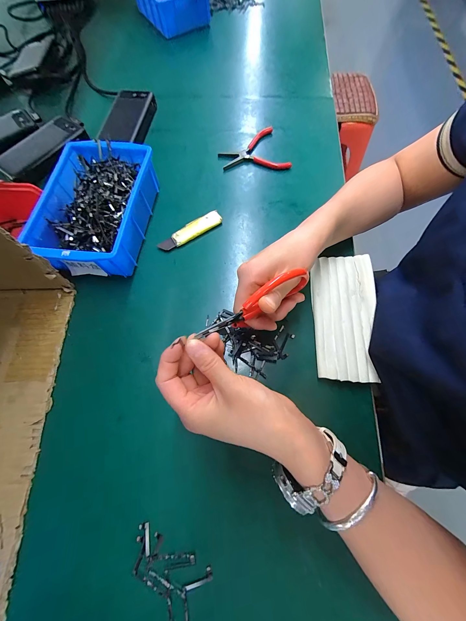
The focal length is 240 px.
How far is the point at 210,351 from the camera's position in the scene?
216 millimetres

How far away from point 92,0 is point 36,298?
98.9 cm

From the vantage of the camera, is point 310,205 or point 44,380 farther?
point 310,205

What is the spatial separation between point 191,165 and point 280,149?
0.169m

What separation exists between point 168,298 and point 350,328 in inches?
9.67

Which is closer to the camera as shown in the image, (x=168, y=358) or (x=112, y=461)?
(x=168, y=358)

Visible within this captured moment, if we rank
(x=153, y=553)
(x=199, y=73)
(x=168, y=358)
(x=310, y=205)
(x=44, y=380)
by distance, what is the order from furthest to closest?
1. (x=199, y=73)
2. (x=310, y=205)
3. (x=44, y=380)
4. (x=153, y=553)
5. (x=168, y=358)

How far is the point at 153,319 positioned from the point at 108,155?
0.271 m

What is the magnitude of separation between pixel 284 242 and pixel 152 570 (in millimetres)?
350

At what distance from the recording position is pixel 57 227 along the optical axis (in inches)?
13.60

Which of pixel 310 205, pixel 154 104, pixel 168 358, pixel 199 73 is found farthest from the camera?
pixel 199 73

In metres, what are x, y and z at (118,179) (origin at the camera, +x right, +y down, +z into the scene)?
(-0.168, -0.192, 0.353)

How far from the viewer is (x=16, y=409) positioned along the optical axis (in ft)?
0.958

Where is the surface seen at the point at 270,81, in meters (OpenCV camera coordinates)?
(0.078, -0.476, 0.503)

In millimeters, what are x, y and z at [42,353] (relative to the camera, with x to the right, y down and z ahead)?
(-248, 56, 315)

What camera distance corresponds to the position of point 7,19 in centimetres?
71.4

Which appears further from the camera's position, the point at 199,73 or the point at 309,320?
the point at 199,73

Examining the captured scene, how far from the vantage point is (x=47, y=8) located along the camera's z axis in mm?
697

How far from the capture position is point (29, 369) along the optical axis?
308 mm

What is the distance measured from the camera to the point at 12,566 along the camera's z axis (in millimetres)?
241

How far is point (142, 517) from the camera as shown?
25.4cm

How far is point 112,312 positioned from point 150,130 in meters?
0.394

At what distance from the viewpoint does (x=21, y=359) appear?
0.315m
